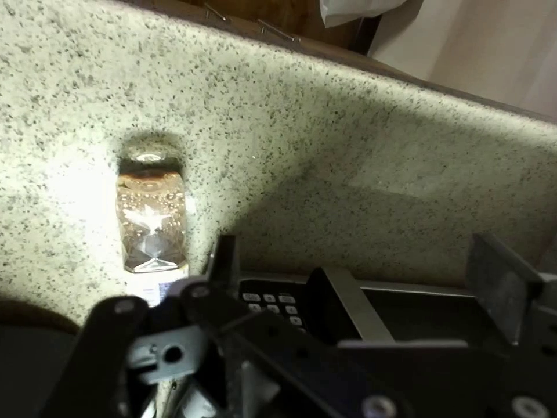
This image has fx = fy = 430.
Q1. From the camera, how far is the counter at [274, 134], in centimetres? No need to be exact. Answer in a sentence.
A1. The depth is 42 cm.

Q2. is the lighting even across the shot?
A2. no, bright glare on the left and shadow on the right

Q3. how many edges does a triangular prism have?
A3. nine

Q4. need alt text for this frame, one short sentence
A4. A wrist camera view of a speckled countertop with a clear container of brown contents on it.

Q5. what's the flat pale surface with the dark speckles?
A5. a countertop

